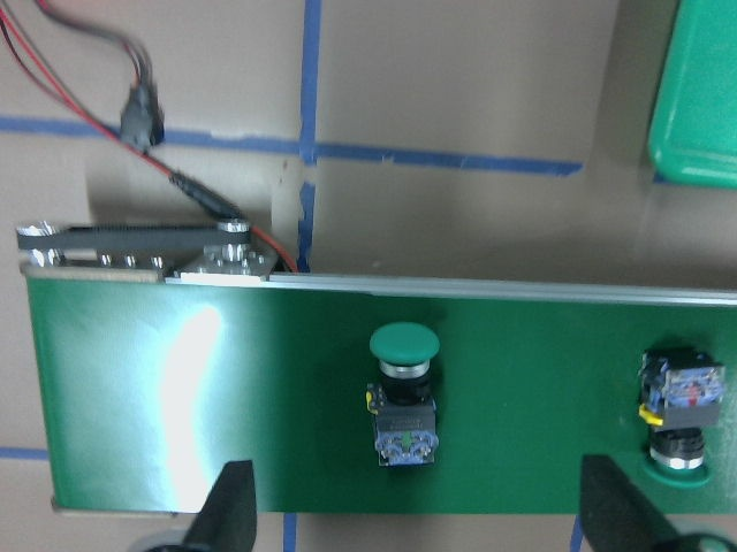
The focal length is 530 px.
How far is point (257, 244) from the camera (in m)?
0.37
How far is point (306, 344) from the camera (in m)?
0.31
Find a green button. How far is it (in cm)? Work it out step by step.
Pixel: (403, 344)
Edges: (370, 343), (439, 343)
Size in the image = 439 - 370 = 69 px
Real size ~ 3.9 cm
Distance = focal length * real size / size in the image = 530 * 3.9 / 69 = 30.0 cm
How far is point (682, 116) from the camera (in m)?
0.36
